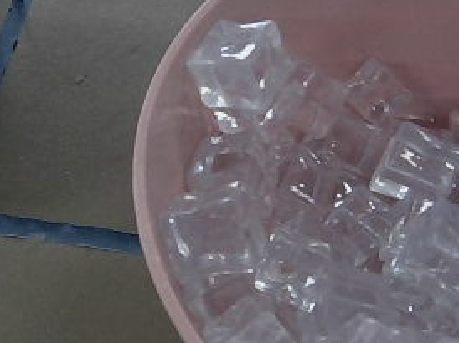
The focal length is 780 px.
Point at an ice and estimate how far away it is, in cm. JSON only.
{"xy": [419, 164], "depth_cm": 26.3}
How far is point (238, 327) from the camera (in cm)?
22.0
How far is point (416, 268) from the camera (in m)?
0.241
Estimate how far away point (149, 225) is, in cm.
20.5
